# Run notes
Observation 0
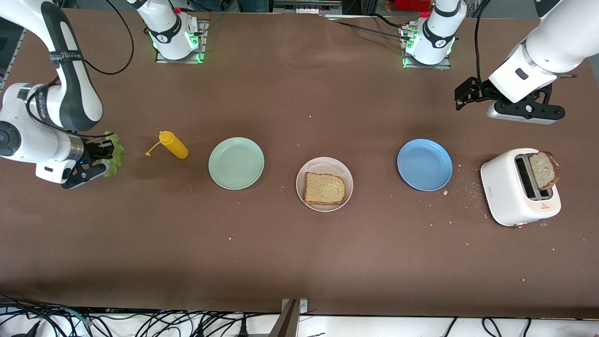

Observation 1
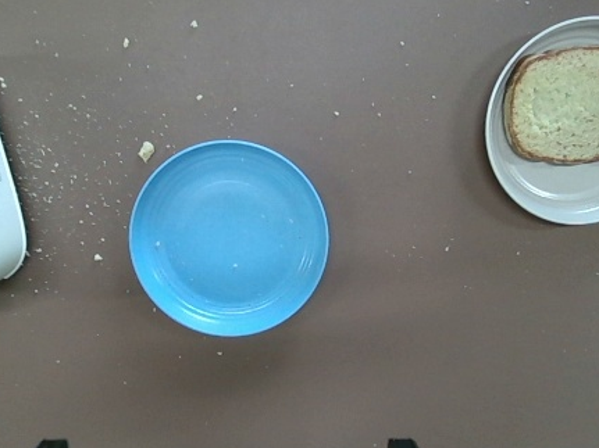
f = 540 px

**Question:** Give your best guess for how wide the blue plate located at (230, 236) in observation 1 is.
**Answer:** 19.8 cm

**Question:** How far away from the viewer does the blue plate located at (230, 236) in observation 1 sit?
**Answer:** 55.4 cm

